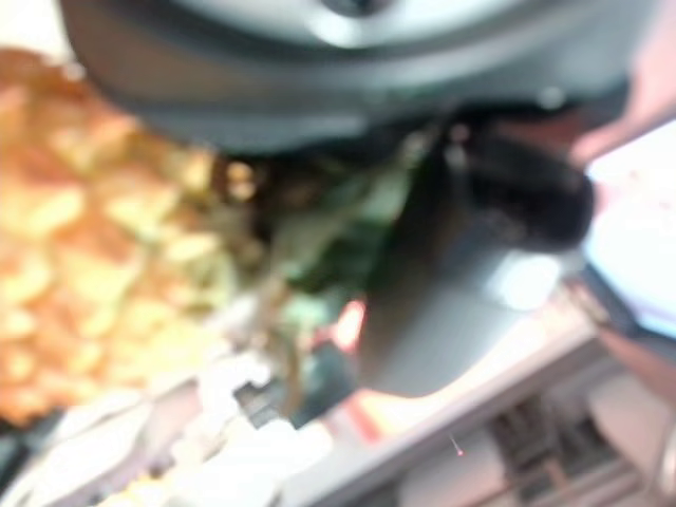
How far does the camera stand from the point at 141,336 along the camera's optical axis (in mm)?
103

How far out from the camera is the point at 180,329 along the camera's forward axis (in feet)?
0.34

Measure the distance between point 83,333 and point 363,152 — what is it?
0.10 metres

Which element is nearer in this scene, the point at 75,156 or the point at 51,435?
the point at 75,156

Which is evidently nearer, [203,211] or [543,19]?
[543,19]

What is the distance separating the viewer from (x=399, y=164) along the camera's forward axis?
0.278ft

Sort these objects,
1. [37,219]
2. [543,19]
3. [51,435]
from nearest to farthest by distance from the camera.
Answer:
[543,19] < [37,219] < [51,435]

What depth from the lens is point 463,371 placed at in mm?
77

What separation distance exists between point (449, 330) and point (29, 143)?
11.9 cm

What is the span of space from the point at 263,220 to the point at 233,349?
0.160 feet

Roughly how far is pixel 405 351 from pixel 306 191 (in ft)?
0.17

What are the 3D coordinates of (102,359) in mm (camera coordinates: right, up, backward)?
(-82, -31, -104)

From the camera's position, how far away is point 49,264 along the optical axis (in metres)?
0.09

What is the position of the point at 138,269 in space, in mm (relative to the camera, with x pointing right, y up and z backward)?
(-65, -1, -96)

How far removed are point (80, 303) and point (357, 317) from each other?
82 millimetres

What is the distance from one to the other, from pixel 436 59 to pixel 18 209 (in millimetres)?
111

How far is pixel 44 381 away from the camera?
0.10 metres

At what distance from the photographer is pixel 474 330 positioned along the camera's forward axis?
0.201 ft

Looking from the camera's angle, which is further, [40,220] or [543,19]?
[40,220]

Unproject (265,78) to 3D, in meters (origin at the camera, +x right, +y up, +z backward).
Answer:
(-0.013, 0.027, -0.046)

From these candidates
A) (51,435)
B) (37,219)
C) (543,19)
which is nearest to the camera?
(543,19)

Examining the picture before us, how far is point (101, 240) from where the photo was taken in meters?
0.09

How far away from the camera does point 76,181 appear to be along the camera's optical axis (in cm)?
8.8
